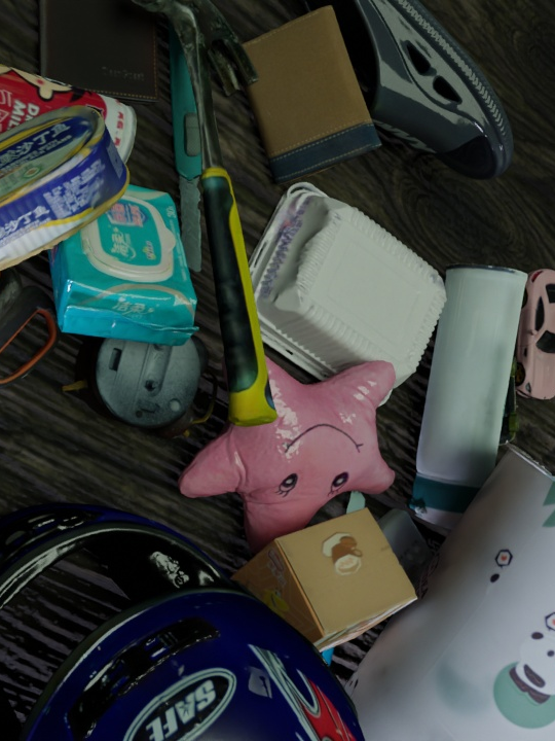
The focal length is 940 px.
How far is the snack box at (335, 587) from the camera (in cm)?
71.2
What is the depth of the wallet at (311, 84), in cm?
73.9
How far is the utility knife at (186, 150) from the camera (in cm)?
72.9
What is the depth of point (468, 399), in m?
0.772
